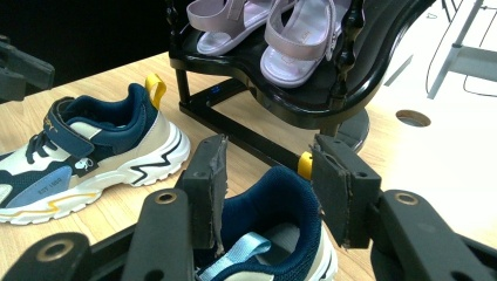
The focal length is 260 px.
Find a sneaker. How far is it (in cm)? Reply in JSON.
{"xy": [106, 143], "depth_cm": 24.8}
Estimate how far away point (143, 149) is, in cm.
27.5
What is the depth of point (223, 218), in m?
0.18
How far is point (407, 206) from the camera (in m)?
0.06
